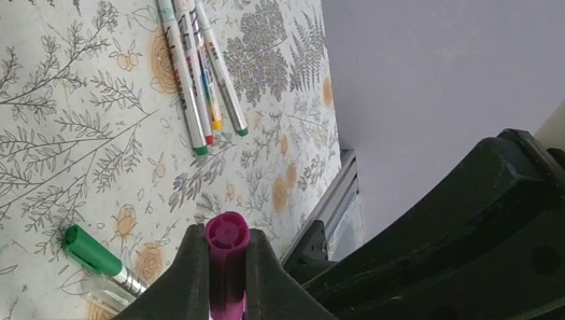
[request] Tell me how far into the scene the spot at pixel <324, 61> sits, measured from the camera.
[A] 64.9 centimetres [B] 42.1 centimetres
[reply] A
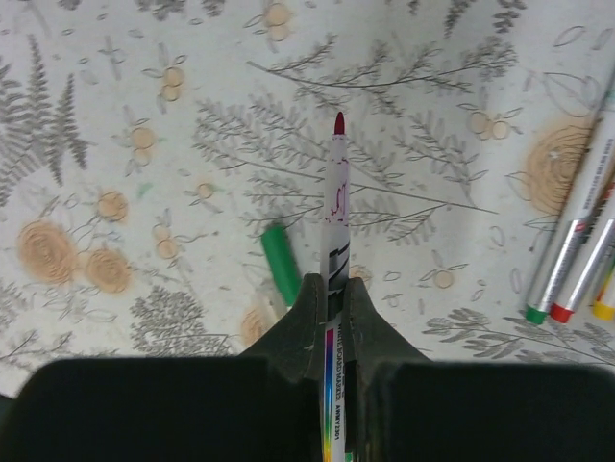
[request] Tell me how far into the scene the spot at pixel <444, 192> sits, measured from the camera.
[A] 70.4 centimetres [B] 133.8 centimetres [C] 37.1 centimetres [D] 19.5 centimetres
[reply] D
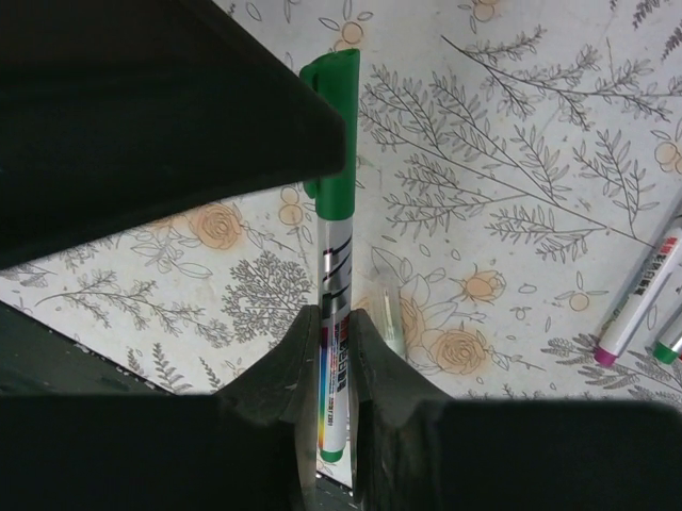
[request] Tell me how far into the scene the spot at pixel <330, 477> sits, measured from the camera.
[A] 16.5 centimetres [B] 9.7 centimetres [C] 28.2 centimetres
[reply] C
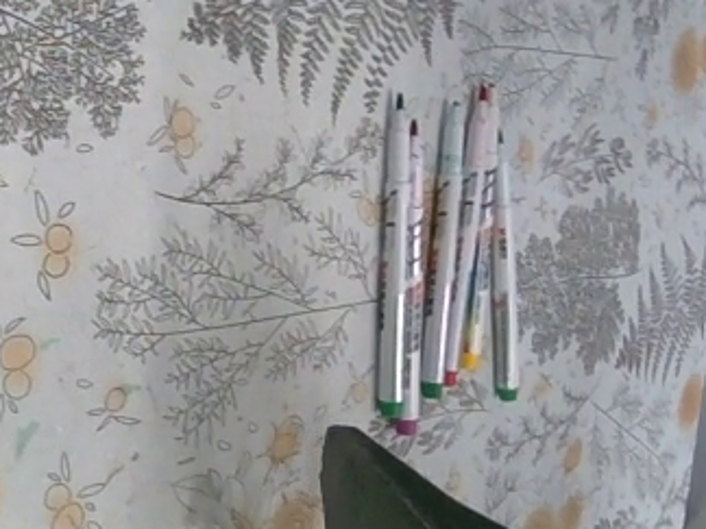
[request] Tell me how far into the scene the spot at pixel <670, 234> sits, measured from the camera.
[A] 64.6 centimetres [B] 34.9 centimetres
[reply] A
